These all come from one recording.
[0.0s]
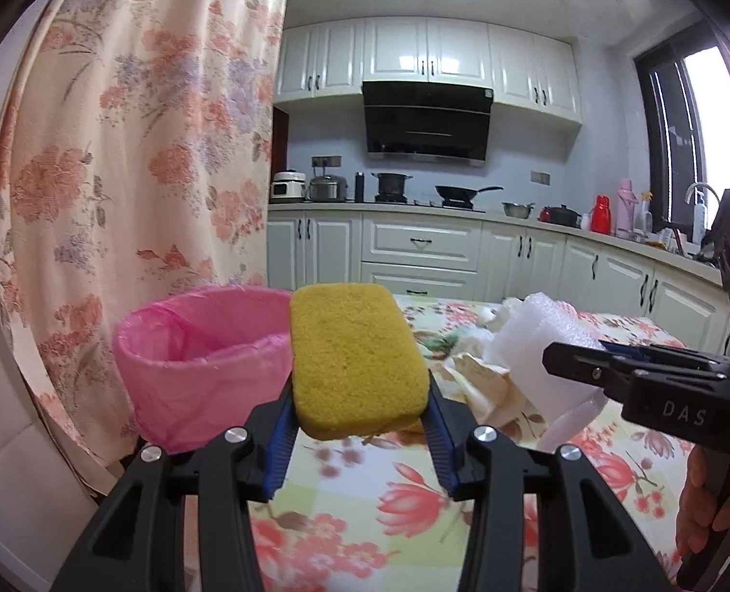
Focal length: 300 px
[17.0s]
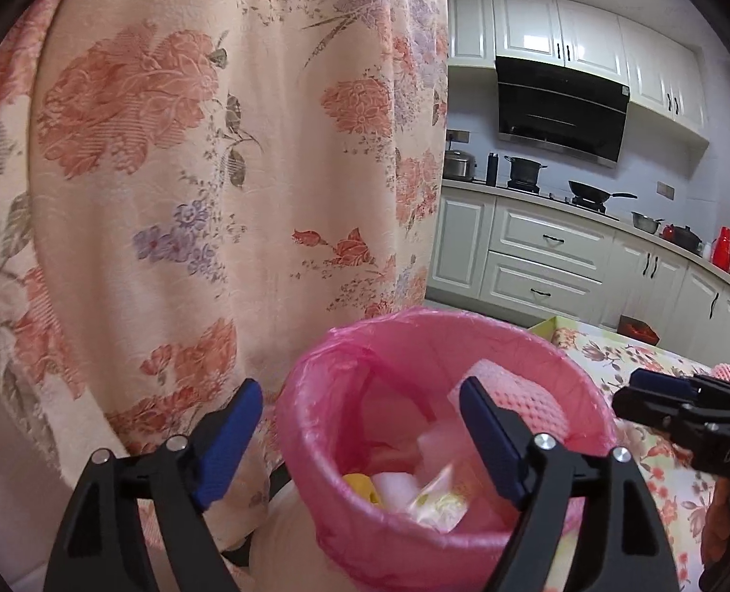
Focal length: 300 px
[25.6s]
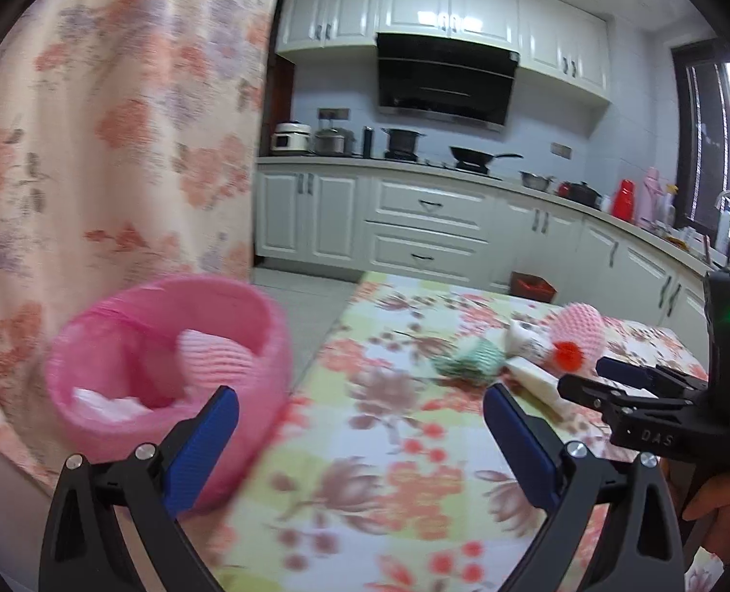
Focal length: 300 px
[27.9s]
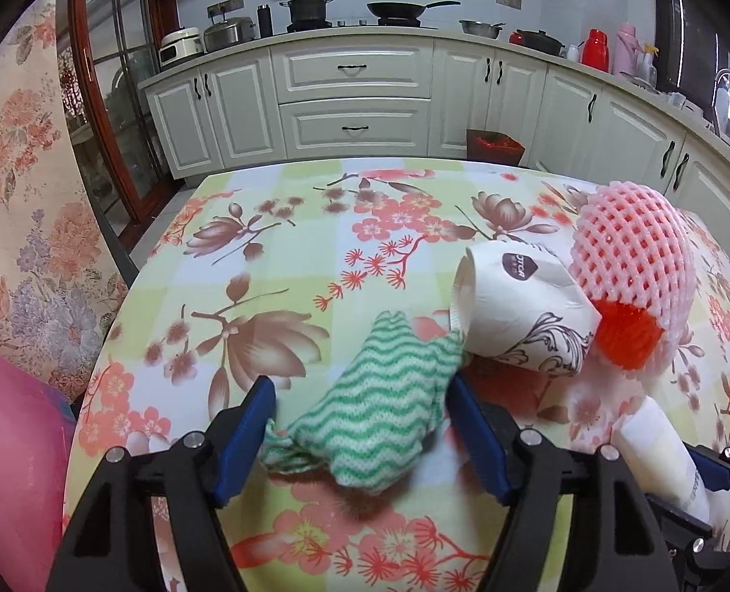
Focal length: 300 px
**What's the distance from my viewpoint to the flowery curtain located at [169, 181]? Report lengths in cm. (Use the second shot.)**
12.7 cm

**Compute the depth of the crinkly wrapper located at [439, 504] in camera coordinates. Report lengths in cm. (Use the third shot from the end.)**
20.3 cm

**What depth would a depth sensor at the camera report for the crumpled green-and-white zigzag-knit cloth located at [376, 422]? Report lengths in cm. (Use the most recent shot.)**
8.3 cm

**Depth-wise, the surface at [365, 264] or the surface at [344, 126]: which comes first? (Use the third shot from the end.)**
the surface at [344, 126]

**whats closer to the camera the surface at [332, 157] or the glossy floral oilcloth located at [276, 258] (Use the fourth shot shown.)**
the glossy floral oilcloth located at [276, 258]

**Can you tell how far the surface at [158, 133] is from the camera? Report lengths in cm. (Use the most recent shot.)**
120.9 cm

